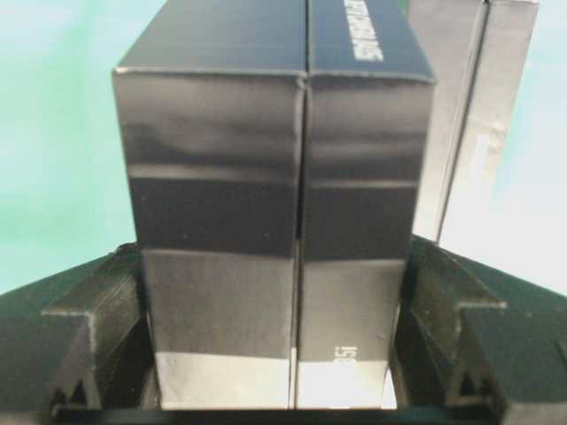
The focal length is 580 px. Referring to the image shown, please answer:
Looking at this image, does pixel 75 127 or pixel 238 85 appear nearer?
pixel 238 85

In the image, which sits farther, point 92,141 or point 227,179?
point 92,141

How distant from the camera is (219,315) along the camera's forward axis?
0.114m

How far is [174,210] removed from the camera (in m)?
0.100

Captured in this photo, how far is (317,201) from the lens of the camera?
3.91 inches

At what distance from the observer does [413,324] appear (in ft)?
0.419

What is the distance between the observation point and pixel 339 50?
9.3 centimetres

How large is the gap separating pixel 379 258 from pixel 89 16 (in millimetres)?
310

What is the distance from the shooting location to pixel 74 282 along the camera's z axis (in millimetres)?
108

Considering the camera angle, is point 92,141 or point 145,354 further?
point 92,141

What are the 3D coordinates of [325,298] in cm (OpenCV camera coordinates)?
(0.9, 1.5, 11.2)

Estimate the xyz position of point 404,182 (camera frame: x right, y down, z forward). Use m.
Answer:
(0.021, -0.006, 0.096)

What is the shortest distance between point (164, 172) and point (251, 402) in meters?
0.059

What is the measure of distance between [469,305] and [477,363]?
0.038 ft

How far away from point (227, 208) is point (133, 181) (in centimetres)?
1.6

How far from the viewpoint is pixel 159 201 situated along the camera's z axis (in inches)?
3.89

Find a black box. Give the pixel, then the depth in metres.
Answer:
[267,204], 0.100 metres

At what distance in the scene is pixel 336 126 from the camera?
0.091 m
